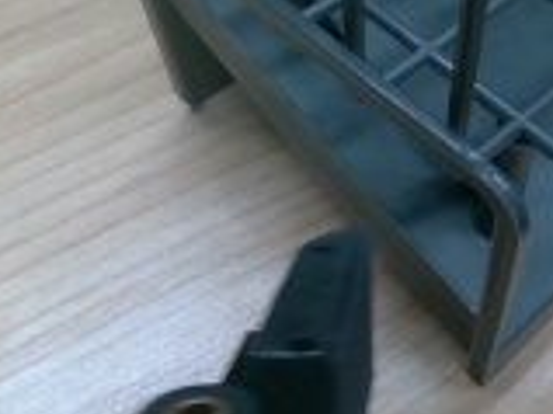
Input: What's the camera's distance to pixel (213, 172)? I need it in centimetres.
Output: Somewhere near 17.2 cm.
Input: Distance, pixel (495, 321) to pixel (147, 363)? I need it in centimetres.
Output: About 6.9 cm apart.
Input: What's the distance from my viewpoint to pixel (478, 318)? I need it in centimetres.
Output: I'd estimate 12.1 cm.
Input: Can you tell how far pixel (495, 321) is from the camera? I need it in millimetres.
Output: It's about 115 mm away.
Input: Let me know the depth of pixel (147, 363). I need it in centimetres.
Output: Depth: 14.9 cm.
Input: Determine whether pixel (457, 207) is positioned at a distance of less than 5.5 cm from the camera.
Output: no
